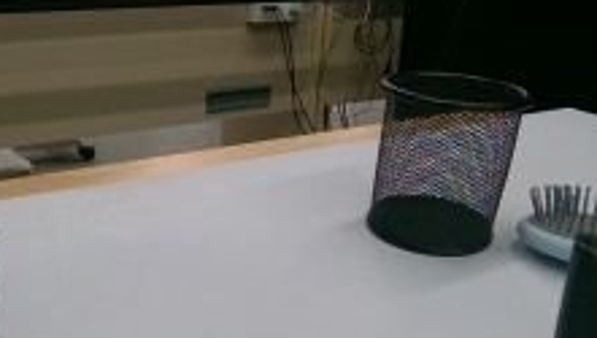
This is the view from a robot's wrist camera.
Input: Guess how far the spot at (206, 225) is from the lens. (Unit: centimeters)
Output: 39.9 centimeters
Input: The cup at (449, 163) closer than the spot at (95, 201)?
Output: Yes
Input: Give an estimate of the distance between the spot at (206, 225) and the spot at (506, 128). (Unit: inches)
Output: 7.7 inches
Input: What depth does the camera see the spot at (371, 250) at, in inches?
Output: 15.1 inches
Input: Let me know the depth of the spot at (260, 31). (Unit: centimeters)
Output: 166.2 centimeters
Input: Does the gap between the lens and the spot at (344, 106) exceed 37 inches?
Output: Yes
